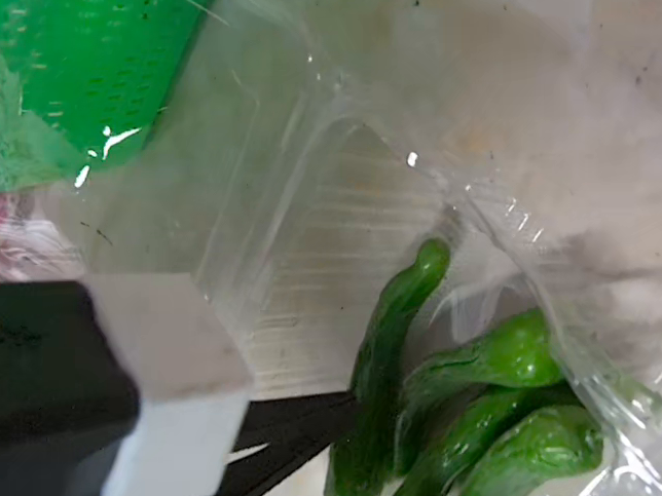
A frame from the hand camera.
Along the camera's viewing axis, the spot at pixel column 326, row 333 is 28.2 cm out.
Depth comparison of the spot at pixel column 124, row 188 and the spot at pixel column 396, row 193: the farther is the spot at pixel column 124, row 188.
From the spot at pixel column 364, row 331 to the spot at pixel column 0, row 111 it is 16.1 cm.
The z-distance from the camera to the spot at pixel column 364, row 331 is 26.5 cm.
